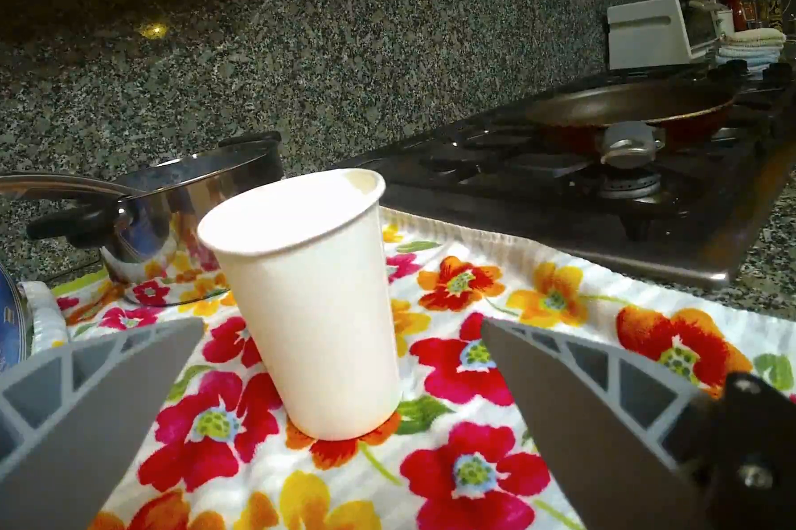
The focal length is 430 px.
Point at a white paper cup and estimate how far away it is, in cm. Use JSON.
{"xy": [298, 244], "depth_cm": 14.8}
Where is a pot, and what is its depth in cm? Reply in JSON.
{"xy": [140, 219], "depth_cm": 33.4}
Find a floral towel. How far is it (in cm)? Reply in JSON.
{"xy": [429, 529], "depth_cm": 13.9}
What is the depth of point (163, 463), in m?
0.19
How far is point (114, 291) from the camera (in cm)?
41.3
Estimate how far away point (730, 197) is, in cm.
29.8
